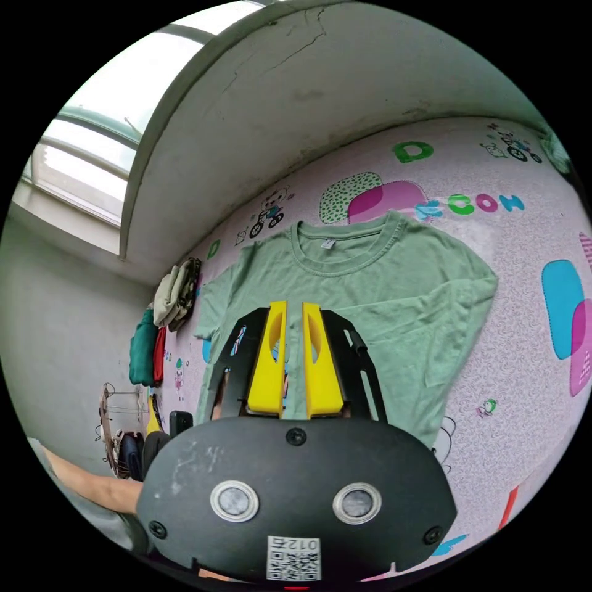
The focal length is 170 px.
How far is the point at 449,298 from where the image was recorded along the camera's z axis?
0.168 m

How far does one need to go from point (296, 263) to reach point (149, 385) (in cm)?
102.9

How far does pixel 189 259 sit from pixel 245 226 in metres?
0.367

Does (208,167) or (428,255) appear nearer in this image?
(428,255)

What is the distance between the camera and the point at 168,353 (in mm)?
753

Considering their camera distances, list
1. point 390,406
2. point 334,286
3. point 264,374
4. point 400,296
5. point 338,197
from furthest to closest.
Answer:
1. point 338,197
2. point 334,286
3. point 400,296
4. point 390,406
5. point 264,374

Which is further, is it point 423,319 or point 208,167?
point 208,167

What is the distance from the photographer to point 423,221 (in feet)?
0.695

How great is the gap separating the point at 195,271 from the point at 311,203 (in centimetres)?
61.1

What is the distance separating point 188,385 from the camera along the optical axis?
517 millimetres

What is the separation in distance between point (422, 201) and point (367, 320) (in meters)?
0.227

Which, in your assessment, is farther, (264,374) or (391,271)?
(391,271)

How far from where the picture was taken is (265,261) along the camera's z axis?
420 millimetres

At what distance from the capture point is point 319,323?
0.320ft

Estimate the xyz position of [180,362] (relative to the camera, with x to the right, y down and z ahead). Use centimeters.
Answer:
(-49.1, 25.5, 61.0)

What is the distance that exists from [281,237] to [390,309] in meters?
0.305

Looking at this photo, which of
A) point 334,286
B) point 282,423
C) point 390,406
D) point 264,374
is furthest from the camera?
point 334,286

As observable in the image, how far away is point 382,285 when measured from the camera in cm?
23.0

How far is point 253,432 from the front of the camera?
0.043 meters

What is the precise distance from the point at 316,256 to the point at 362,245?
0.297 ft

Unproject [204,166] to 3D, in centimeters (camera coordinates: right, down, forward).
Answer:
(-33.4, -49.1, 46.1)

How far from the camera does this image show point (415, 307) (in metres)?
0.194

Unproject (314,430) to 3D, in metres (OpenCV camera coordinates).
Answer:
(0.005, 0.039, 0.045)
